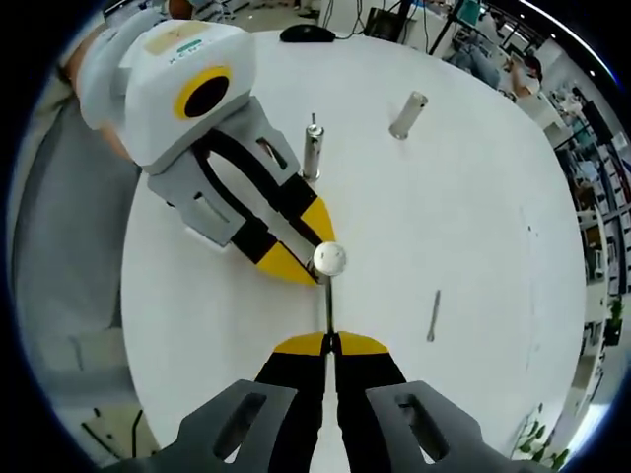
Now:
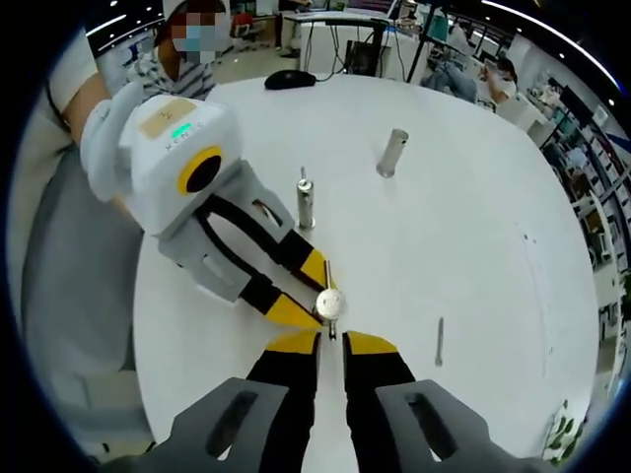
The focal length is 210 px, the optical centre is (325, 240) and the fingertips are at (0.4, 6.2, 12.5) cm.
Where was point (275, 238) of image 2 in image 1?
[277, 181]
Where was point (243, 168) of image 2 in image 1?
[250, 103]
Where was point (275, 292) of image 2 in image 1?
[270, 239]
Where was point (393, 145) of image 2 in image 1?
[410, 107]
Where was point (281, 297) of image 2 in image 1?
[276, 245]
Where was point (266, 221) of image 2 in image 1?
[269, 161]
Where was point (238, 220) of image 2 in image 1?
[238, 160]
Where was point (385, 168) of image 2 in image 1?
[399, 130]
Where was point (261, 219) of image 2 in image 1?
[264, 159]
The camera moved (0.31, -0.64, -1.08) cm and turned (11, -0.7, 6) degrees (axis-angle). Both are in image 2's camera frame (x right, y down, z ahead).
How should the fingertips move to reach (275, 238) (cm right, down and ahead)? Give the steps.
In image 1: (277, 181)
Lens distortion: small
Without the rotation = (277, 181) rotated by (-11, 0.7, -6) degrees = (278, 228)
Parallax in y = 228 - 238 = -10 px
Pixels from centre = 228 - 240 = -12 px
Depth = (focal length * move down - pixels from centre * move ahead) / parallax = (210 * (-0.64) - (-12) * (-1.08)) / (-10) = (-134.4 - 12.96) / (-10) = -147.36 / (-10) = 14.7 cm
Right of the camera = (x - centre x) * depth / focal length = (275 - 325) * 14.7 / 210 = -3.5 cm
Down from the camera = (y - centre y) * depth / focal length = (238 - 240) * 14.7 / 210 = -0.1 cm
From the fingertips = (right, down, depth) - fingertips = (-3.5, -0.1, 14.7) - (0.4, 6.2, 12.5) = (-3.9, -6.3, 2.2) cm
Between the fingers? no
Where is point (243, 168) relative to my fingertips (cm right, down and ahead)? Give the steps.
In image 1: (250, 103)
Lens distortion: too large to triangulate
Depth by eye: about 13.1 cm
Right of the camera: about -5.7 cm
Down from the camera: about -5.1 cm
From the fingertips = (right, down, depth) - fingertips = (-5.7, -5.1, 13.1) - (0.4, 6.2, 12.5) = (-6.1, -11.3, 0.6) cm
Between the fingers? no
